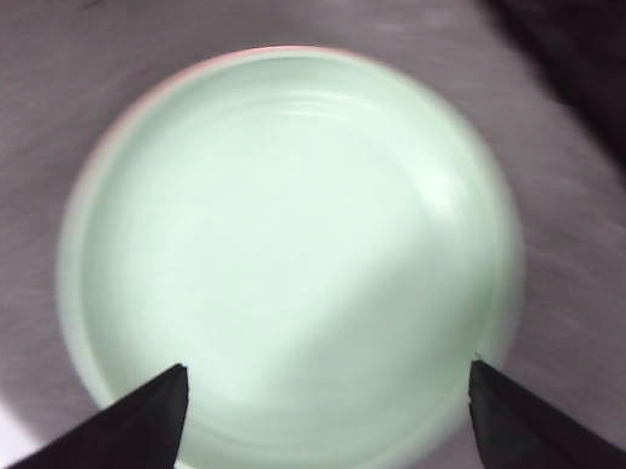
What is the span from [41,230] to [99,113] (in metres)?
0.065

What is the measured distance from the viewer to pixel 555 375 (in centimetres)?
29.6

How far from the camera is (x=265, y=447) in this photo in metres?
0.250

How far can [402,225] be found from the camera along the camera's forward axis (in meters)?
0.287

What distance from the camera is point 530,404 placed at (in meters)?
0.097

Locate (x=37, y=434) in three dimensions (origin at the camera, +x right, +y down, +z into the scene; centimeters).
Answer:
(-12.8, 9.4, 25.6)

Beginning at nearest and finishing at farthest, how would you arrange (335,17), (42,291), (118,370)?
(118,370), (42,291), (335,17)

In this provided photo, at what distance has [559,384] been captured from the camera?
0.296 meters

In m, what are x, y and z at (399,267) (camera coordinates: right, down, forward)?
(0.045, 0.017, 0.283)

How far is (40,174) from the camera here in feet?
0.898

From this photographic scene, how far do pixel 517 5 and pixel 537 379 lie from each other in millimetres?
209

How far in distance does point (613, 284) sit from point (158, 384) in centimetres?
28.6

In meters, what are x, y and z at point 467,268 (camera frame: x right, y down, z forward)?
(0.080, 0.018, 0.278)

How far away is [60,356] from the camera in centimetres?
26.2

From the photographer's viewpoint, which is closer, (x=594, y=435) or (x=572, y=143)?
(x=594, y=435)

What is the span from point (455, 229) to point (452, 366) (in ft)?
0.232

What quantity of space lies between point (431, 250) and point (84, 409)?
0.188m

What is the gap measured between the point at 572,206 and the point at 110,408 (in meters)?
0.289

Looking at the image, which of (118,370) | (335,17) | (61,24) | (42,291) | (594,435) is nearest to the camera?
(594,435)

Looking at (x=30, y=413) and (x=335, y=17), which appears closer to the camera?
(x=30, y=413)

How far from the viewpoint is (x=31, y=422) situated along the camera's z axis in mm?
256

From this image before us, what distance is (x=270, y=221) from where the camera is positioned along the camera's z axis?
27.8 centimetres

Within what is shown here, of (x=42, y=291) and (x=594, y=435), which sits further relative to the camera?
(x=42, y=291)
